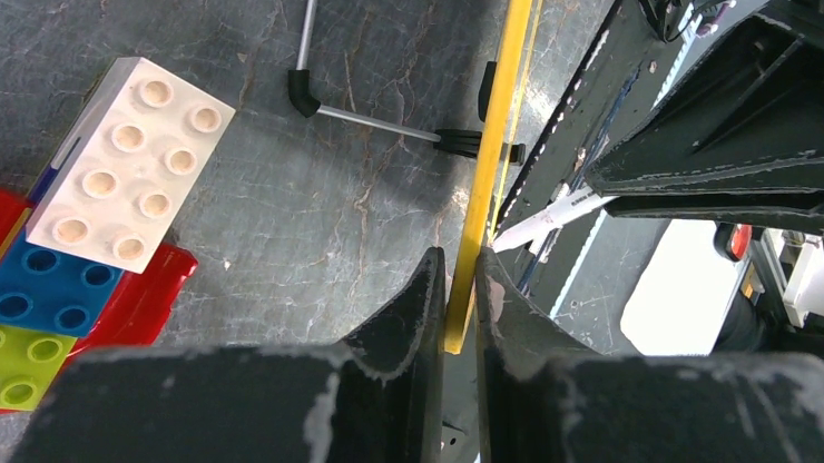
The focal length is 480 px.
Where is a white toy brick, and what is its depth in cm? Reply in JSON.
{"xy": [145, 134], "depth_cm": 14.8}
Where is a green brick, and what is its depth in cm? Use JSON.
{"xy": [27, 352], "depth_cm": 16.4}
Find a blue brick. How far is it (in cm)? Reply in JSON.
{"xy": [50, 289], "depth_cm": 15.8}
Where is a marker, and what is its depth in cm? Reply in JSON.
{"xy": [575, 206], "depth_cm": 18.7}
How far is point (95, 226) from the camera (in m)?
0.147
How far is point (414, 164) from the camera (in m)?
0.317
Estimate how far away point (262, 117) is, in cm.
24.7
